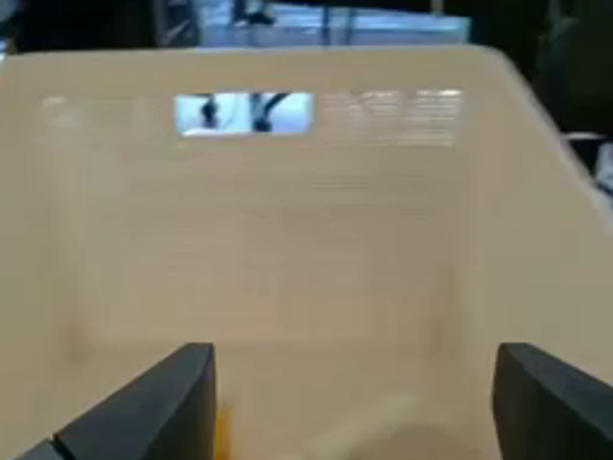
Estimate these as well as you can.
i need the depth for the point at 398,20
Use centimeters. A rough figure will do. Depth: 96 centimeters.
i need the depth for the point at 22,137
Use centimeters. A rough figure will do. Depth: 46 centimeters.
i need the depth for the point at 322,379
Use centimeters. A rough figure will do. Depth: 51 centimeters.
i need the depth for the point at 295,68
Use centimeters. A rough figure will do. Depth: 44 centimeters.
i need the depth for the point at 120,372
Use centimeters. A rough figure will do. Depth: 51 centimeters.
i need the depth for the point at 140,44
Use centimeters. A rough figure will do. Depth: 207 centimeters.
